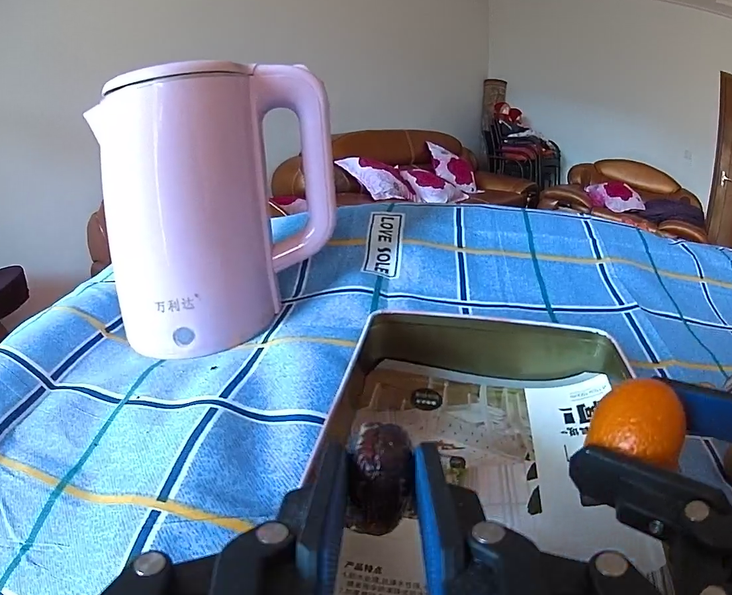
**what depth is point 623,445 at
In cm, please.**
I'd estimate 10.1cm.

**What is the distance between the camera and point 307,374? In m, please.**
Approximately 0.254m.

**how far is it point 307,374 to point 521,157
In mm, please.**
roughly 3955mm

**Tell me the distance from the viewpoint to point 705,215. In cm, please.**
Roughly 295.0cm from the viewpoint.

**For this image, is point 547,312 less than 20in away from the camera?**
Yep.

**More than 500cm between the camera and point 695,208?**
Nope.

